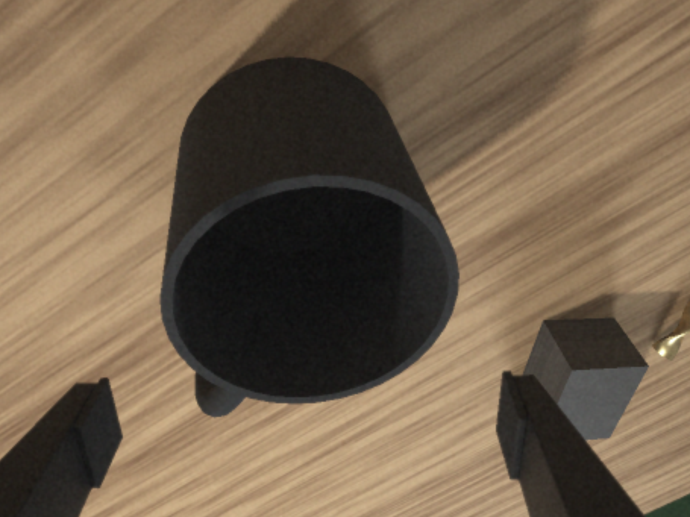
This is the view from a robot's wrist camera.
Operator: Not the pixel distance, the real one: how far is point [599, 408] from the mug at [301, 253]?
Robot: It's about 16.6 cm.
Operator: Distance of the mug at [301, 253] from the lens?
Robot: That's 24.9 cm.
Operator: How far from point [258, 495] is the block at [587, 372]?
Robot: Straight line: 19.4 cm.
Operator: Which lies at a shorter distance from the camera: point [14, 50] or the block at [587, 372]?
Robot: It looks like point [14, 50] is nearer.
Operator: Tell me: point [599, 408] or point [498, 137], which is nearer the camera?
Robot: I'd say point [498, 137].
Operator: Quick one: depth of point [684, 0]?
Robot: 21.4 cm or so.
Operator: is the camera less than 20 cm away from point [250, 452]
Robot: No
